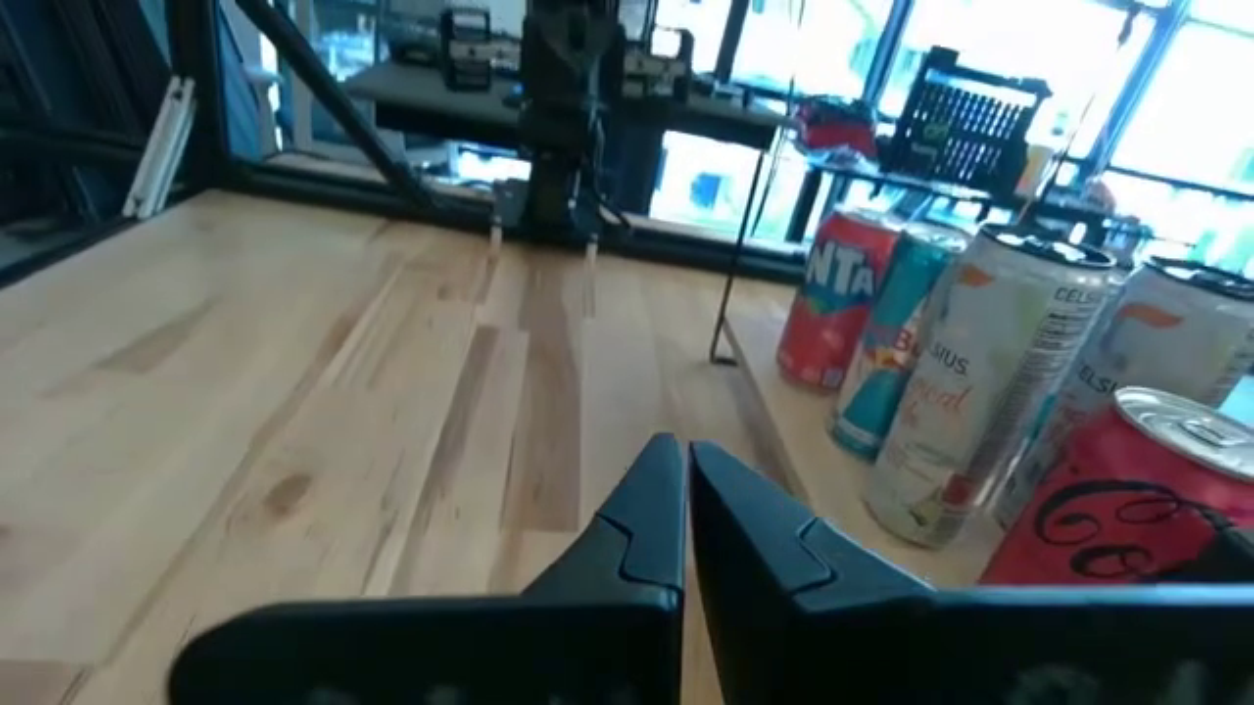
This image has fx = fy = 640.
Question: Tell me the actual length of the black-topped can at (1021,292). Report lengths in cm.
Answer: 15.7 centimeters

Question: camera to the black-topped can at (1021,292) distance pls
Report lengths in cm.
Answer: 26.0 centimeters

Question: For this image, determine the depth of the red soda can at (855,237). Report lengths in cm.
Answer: 40.1 centimeters

